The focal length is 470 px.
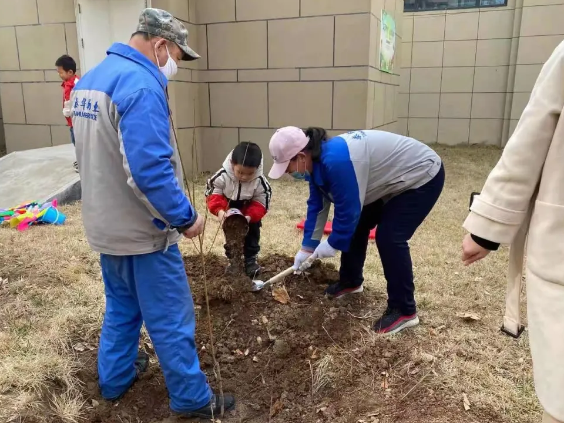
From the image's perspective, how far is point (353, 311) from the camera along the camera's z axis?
121 inches

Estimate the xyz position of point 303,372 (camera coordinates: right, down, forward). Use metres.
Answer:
(0.12, 0.89, 2.59)

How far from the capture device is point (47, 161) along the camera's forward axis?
20.9 feet

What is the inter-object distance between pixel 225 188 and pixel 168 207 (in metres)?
1.49

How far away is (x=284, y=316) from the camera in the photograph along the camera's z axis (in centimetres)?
306

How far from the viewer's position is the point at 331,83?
6.50 metres

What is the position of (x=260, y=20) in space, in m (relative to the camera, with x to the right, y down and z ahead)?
(-0.31, -2.73, 6.63)

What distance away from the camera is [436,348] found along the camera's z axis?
262cm

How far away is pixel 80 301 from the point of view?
10.0 ft

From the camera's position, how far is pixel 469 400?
220 centimetres

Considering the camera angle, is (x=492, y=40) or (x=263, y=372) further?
(x=492, y=40)

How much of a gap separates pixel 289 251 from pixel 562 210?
301 centimetres

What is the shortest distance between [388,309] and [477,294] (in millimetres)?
839

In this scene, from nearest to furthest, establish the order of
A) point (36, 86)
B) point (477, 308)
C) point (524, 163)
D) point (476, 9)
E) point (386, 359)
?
point (524, 163) < point (386, 359) < point (477, 308) < point (36, 86) < point (476, 9)

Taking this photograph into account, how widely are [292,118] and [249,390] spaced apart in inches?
193

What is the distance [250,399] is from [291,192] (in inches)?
160

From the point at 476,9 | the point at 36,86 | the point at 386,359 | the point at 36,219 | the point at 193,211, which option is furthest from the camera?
the point at 476,9

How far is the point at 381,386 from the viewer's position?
92.6 inches

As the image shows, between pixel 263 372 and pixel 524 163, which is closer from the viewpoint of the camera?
pixel 524 163

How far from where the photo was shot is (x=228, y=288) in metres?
3.27

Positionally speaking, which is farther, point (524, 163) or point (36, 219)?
point (36, 219)

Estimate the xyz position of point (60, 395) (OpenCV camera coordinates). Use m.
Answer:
(-1.07, 0.89, 2.27)

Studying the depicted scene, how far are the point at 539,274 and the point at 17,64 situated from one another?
8474 mm
